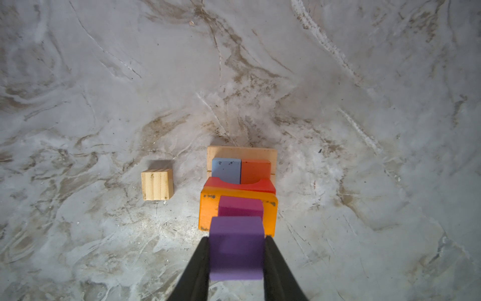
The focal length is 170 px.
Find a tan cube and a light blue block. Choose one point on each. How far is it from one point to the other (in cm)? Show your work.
Tan cube: pixel (157, 179), depth ≈ 18.4 cm
Light blue block: pixel (226, 167), depth ≈ 16.7 cm
Offset in the image plane ≈ 7.7 cm
Depth offset = 18.4 − 16.7 = 1.7 cm
Distance = √(offset in the image plane² + depth offset²) = √(7.7² + 1.7²) = 7.9 cm
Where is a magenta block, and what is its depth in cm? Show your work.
Position in the image: (234, 206)
Opposite edges: (218, 205), (263, 208)
Apparent size = √((263 − 218)² + (208 − 205)²) = 45 px
Physical size ≈ 3.0 cm
Distance from the camera = focal length × physical size / apparent size = 170 × 3.0 / 45 = 11.3 cm
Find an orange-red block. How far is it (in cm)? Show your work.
Position in the image: (254, 168)
Opposite edges: (240, 171), (270, 171)
Apparent size = 270 − 240 = 30 px
Physical size ≈ 2.9 cm
Distance from the camera = focal length × physical size / apparent size = 170 × 2.9 / 30 = 16.4 cm
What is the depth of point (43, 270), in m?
0.212
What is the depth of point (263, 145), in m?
0.194
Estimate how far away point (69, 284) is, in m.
0.214
